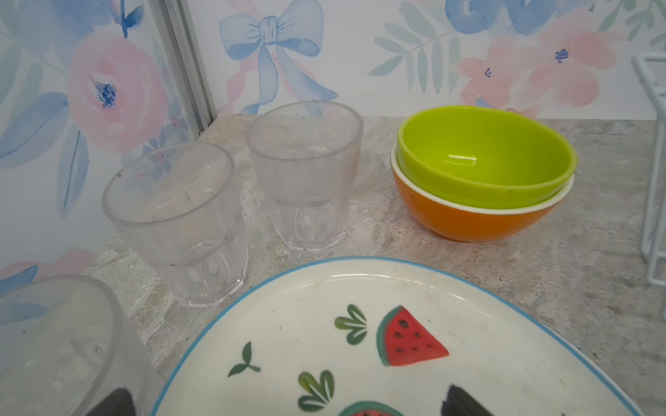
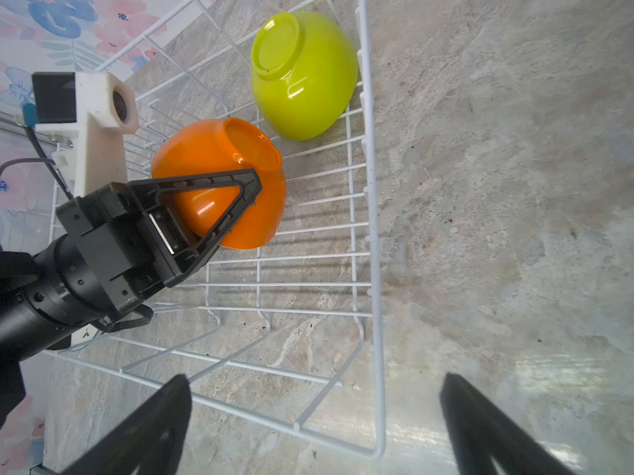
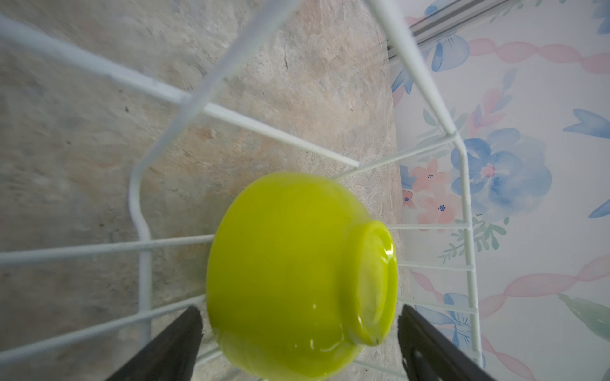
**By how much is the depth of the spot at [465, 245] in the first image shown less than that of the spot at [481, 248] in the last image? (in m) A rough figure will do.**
0.15 m

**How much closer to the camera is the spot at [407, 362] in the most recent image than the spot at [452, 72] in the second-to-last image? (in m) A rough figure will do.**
0.15 m

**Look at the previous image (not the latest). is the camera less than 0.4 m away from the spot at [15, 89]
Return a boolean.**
false

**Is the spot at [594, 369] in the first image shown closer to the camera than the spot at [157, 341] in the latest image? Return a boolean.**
false

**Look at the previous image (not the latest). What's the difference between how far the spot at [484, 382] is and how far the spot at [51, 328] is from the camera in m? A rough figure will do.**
0.03 m

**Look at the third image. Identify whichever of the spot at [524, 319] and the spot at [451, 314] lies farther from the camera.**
the spot at [451, 314]

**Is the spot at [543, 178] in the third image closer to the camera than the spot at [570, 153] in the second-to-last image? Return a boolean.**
false

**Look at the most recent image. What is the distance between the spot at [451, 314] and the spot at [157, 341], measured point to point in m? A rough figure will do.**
0.57 m

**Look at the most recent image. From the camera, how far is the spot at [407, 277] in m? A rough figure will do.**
0.41 m

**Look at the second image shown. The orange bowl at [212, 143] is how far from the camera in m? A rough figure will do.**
0.20 m

